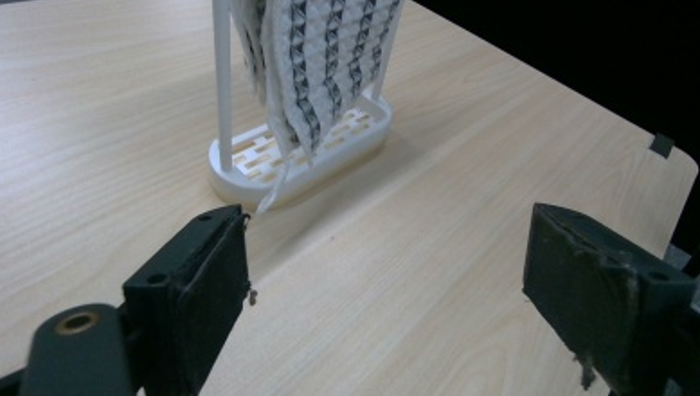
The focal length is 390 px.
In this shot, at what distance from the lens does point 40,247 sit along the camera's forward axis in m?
0.23

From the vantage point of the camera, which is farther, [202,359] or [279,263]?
[279,263]

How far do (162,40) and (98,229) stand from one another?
0.780 ft

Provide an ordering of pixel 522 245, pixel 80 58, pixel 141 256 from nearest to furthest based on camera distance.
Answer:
pixel 141 256 < pixel 522 245 < pixel 80 58

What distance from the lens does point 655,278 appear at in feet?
0.20

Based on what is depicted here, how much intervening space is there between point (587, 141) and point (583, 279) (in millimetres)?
419

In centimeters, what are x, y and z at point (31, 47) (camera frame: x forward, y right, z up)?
(34.8, -28.2, 13.3)

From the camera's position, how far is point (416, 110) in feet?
1.30

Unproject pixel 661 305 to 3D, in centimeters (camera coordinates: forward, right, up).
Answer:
(6.0, 4.9, -1.7)

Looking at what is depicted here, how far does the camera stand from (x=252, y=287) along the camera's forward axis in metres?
0.24

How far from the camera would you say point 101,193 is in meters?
0.26

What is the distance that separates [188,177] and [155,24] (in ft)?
0.76

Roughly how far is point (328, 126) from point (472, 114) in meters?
0.22

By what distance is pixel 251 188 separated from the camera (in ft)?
0.85

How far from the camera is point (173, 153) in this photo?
0.30 m

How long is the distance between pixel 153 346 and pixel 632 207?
16.57 inches

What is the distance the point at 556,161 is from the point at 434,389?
0.905 feet

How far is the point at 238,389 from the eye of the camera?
0.20 meters

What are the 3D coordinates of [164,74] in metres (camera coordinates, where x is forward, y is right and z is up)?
(0.358, -0.169, 0.113)

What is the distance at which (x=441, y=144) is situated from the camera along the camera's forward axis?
37.0 cm

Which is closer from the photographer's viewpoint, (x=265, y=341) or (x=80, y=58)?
(x=265, y=341)

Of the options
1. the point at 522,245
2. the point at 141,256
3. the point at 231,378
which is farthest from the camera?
the point at 522,245

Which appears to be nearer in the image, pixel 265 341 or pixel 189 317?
pixel 189 317
